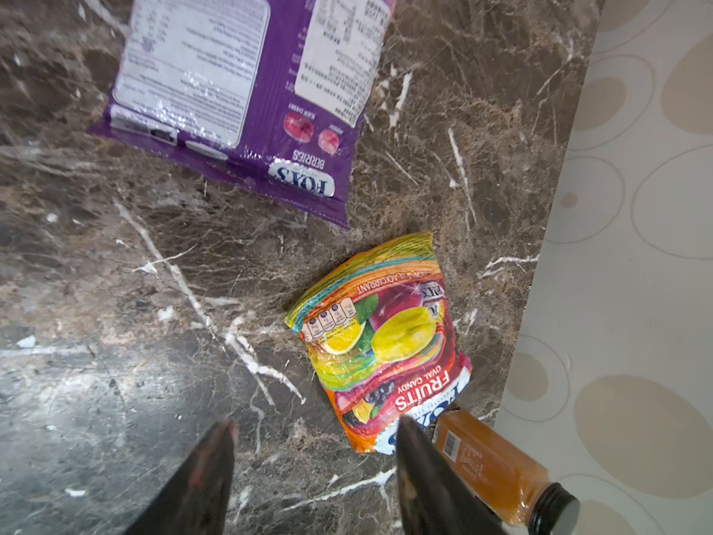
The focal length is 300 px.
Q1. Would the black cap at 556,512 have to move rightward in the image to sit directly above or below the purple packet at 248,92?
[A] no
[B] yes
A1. [A]

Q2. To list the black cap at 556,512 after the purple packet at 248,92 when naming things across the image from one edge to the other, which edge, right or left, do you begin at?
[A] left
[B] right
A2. [A]

